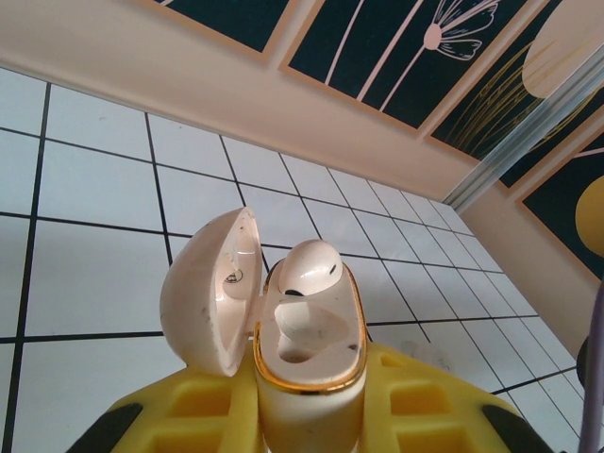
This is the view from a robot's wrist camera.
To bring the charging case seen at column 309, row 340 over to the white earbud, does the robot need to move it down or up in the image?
up

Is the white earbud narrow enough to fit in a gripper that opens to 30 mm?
yep

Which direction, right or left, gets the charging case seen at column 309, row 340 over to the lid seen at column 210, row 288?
left

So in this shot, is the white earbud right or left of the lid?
right

